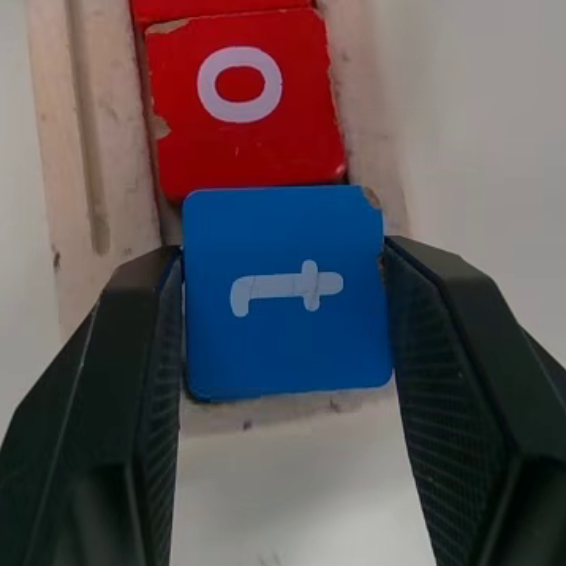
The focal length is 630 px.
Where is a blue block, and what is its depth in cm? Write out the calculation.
Position in the image: (286, 305)
Endpoints: (280, 189), (290, 391)
Span in the image = √((290 - 280)² + (391 - 189)²) = 202 px
True span ≈ 3.0 cm
Depth = focal length × true span / span in the image = 630 × 3.0 / 202 = 9.4 cm
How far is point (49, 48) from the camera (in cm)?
10.8
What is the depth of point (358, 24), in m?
0.113
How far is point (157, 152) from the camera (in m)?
0.104
